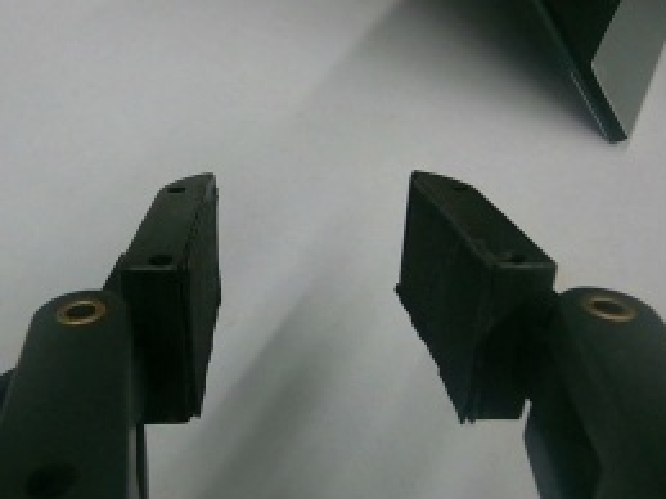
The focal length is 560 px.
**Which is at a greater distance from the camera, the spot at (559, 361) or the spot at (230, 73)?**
spot at (230, 73)

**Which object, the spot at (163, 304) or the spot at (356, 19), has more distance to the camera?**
spot at (356, 19)

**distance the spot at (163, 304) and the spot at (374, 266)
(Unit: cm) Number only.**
8.1

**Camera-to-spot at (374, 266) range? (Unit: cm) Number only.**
14.9

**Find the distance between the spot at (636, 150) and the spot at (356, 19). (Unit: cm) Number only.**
10.5

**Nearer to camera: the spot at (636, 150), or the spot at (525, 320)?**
spot at (525, 320)

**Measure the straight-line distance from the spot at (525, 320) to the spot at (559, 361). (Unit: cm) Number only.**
0.8

